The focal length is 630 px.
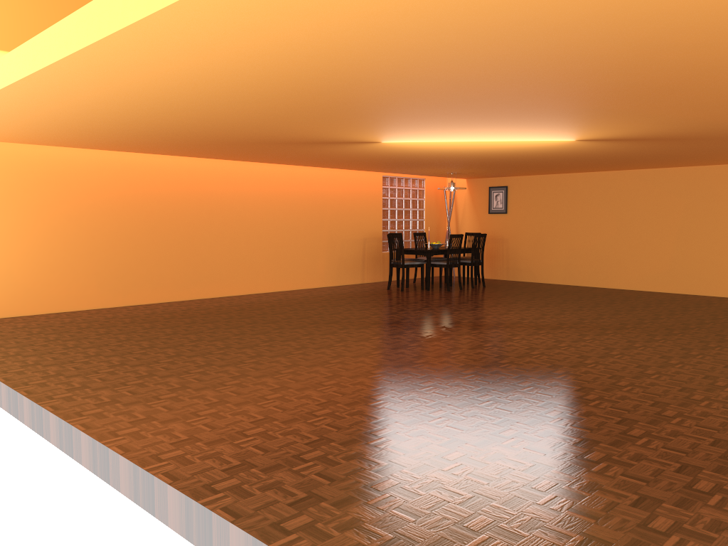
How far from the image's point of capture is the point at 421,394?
11.7 ft

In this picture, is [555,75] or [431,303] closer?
[555,75]

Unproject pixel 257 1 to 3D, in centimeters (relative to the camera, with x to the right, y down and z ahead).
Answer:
(-36, -91, 211)

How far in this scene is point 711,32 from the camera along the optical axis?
2.45 m

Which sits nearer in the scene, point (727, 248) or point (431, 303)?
point (431, 303)

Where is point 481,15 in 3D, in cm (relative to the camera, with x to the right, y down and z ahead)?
(42, -92, 225)

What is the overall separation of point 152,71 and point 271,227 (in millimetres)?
5565

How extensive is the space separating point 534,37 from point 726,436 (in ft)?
6.52

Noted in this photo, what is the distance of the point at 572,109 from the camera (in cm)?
415

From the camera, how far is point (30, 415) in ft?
11.4

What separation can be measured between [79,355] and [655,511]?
393cm

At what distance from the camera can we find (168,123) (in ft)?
15.6

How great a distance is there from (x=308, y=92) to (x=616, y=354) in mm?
2926

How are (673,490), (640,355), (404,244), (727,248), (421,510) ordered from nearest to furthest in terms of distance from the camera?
(421,510)
(673,490)
(640,355)
(727,248)
(404,244)

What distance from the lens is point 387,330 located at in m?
5.66

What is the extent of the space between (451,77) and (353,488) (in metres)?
2.06

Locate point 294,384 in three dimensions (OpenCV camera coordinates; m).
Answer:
(-0.42, 0.67, 3.80)

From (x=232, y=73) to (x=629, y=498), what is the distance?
257cm

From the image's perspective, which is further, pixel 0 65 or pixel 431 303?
pixel 431 303

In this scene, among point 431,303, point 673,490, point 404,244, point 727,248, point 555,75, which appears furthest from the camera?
point 404,244

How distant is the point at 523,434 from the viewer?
2.92 meters

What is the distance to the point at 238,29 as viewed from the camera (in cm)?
242

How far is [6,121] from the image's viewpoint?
469 centimetres
